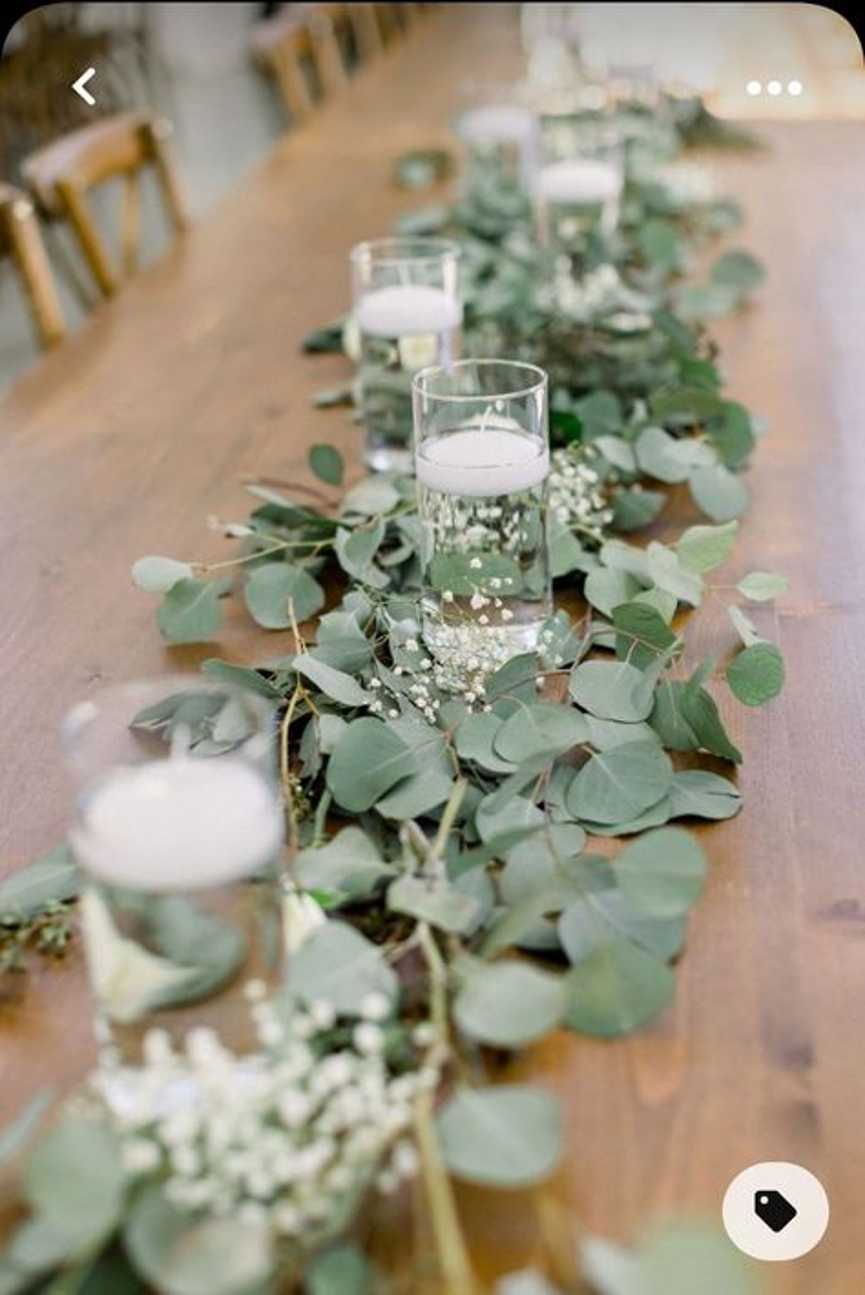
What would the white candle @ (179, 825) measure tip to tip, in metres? 0.082
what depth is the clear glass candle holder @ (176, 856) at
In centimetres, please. 90.9
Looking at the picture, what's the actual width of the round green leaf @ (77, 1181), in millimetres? 48
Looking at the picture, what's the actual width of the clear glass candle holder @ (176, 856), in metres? 0.080
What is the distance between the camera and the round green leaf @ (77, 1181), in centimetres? 85.6
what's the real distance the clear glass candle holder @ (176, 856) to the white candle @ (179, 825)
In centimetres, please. 1.3
